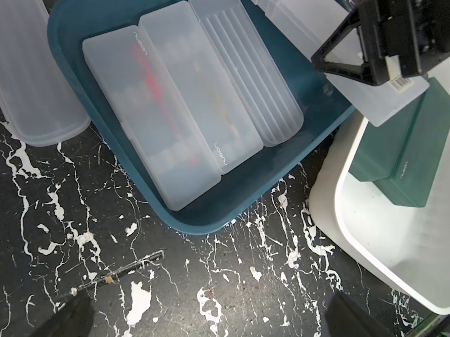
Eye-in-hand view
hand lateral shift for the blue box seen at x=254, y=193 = 0.04 metres to the right.
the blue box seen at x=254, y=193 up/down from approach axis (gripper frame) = 0.05 metres down.
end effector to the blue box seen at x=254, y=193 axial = 0.15 metres.
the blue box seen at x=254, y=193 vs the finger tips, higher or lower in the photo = Higher.
